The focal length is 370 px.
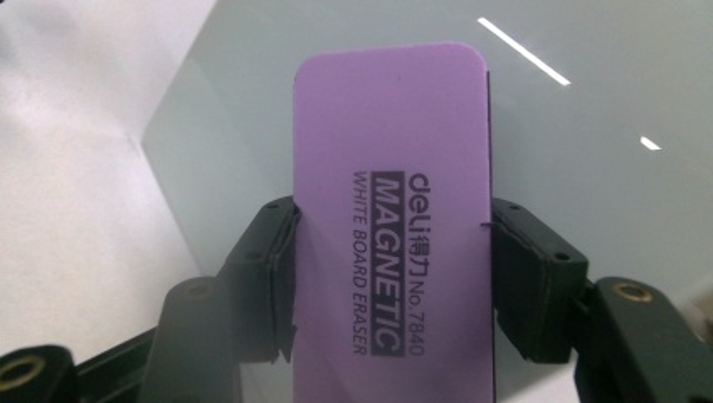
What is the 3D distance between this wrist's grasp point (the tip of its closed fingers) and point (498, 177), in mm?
39

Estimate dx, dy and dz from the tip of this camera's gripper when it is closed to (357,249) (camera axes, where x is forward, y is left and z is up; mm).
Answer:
(-31, 9, -2)

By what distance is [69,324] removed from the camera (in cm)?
15.3

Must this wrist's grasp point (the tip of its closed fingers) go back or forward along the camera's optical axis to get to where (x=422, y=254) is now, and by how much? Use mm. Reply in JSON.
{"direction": "back", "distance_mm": 33}

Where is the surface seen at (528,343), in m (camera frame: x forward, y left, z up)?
(0.069, -0.033, -0.027)

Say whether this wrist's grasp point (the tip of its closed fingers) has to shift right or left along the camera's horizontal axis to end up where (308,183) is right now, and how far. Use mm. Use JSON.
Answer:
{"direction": "left", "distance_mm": 20}

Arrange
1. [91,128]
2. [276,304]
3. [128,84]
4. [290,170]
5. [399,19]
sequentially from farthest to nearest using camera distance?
[128,84]
[91,128]
[290,170]
[399,19]
[276,304]

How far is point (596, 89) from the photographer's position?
0.333 ft

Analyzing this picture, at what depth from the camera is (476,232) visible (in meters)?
0.08

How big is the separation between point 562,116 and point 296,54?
0.345 ft

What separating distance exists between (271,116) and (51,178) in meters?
0.13

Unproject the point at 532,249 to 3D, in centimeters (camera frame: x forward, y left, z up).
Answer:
(6.8, -3.3, -0.9)

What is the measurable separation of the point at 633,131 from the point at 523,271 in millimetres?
60

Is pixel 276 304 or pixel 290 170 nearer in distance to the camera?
pixel 276 304

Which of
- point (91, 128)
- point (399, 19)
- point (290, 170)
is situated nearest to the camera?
point (399, 19)

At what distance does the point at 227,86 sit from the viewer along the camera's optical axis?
17.8cm

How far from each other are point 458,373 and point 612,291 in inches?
1.33

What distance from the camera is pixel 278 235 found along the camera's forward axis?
2.99 inches

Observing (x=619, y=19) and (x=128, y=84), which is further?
(x=128, y=84)

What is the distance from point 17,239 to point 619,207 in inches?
9.35

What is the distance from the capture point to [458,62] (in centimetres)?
8.2

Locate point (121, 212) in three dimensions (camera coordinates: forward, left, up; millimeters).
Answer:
(194, 124, -5)

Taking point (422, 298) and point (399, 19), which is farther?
point (399, 19)

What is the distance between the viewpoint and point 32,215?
175mm

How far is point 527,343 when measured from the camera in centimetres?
7.0

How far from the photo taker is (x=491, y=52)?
0.12m

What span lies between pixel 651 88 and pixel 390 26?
0.268ft
